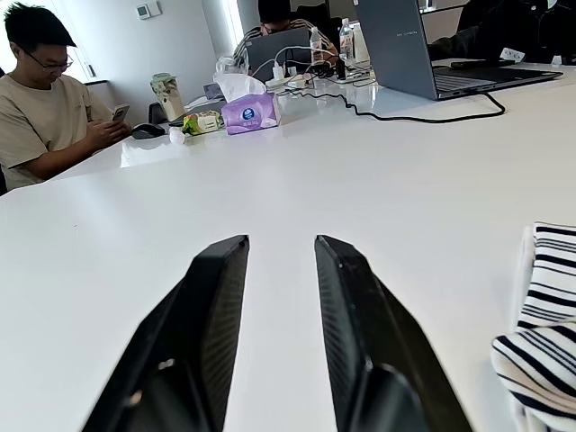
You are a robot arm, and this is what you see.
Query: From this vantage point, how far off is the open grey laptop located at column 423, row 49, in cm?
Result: 51.9 centimeters
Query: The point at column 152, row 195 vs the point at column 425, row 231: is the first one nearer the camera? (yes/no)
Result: no
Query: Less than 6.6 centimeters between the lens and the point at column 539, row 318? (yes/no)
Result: no
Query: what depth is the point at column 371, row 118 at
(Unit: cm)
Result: 54.6 centimeters
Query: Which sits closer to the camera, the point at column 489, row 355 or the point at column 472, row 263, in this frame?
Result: the point at column 489, row 355
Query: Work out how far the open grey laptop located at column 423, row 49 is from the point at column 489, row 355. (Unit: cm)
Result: 58.0 centimeters
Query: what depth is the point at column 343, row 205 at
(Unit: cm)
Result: 29.2 centimeters
